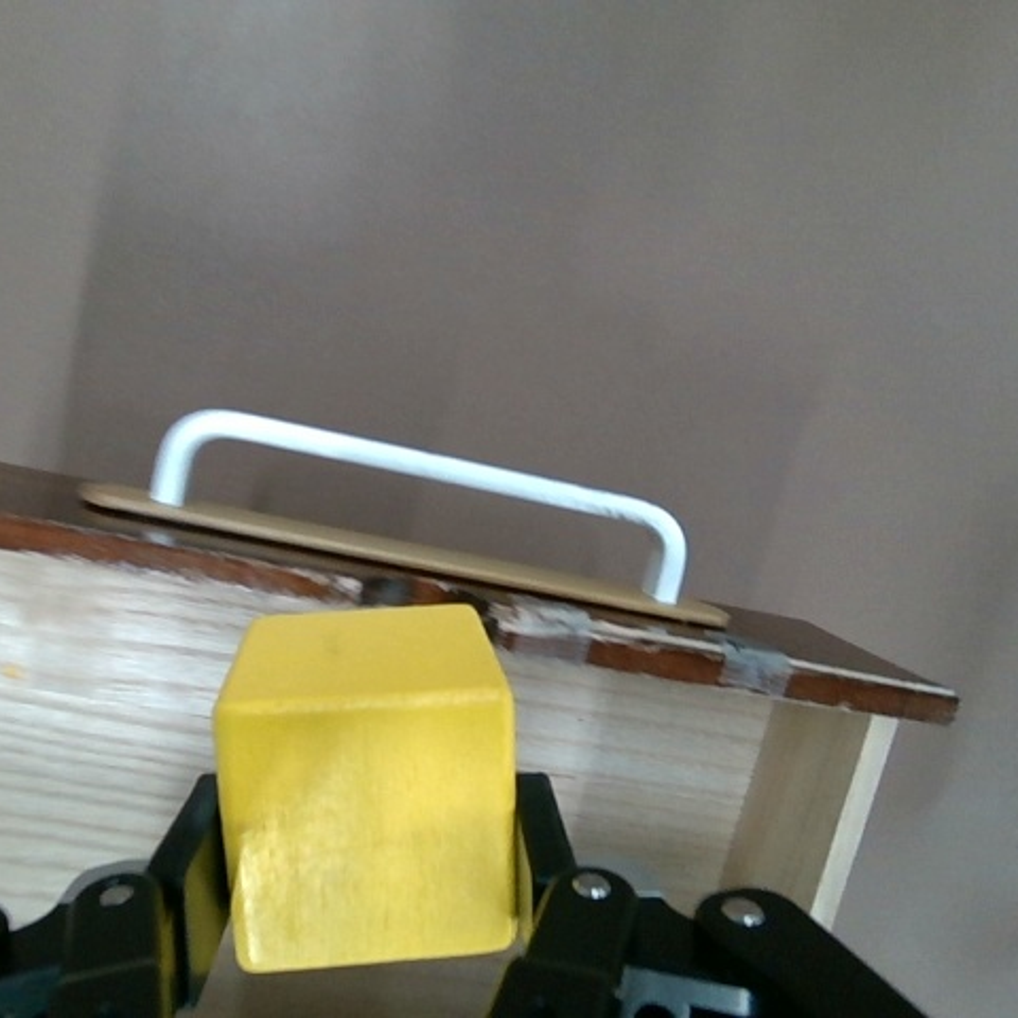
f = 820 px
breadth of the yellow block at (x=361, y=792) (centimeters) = 4.8
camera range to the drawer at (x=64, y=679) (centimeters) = 27.6
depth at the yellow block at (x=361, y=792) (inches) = 5.2
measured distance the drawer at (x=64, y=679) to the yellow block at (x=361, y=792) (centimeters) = 18.3
